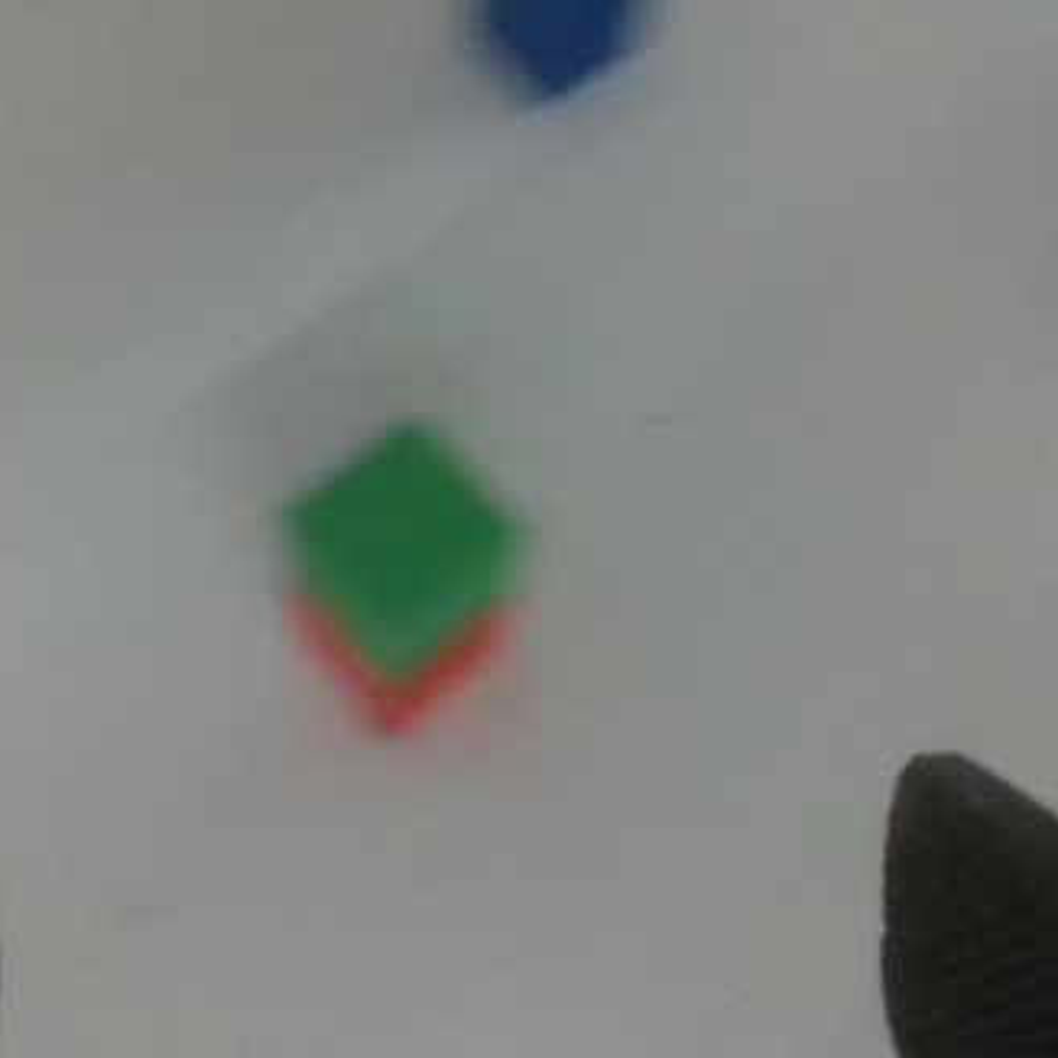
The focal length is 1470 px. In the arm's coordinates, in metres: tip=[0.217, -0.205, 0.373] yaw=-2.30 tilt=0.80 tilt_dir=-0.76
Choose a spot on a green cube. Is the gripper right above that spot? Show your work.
Green cube: pixel (404, 537)
Going straight down, the gripper lands: below the image
Offset right in the image ≈ 0.006 m
Offset up in the image ≈ 0.141 m
Image right, in the arm's axes = (cos(yaw), sin(yaw)) = (cos(-2.30), sin(-2.30)) = (-0.666, -0.746)
Image up, in the arm's axes = (-sin(yaw), cos(yaw)) = (0.746, -0.666)
Move = offset right * image right + offset up * image up = 0.006 * (-0.666, -0.746) + 0.141 * (0.746, -0.666) = (0.101, -0.098) m
New position = tip + move = (0.217, -0.205) + (0.101, -0.098) = (0.318, -0.303) m
Distance to move = sqrt(0.101^2 + (-0.098)^2) = 0.141 m
Lined up (within 0.02 m)? 0.141 >= 0.02, so no
